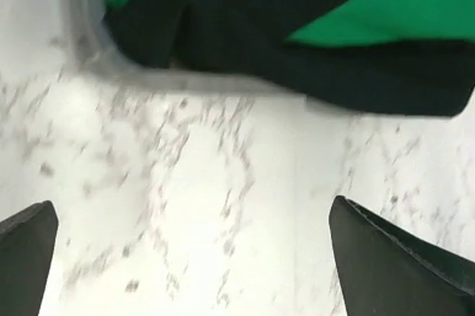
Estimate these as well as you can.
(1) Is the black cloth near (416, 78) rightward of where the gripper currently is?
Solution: Yes.
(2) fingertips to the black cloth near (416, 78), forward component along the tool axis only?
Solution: To be level with the black cloth near (416, 78), the gripper must still advance 25.7 cm.
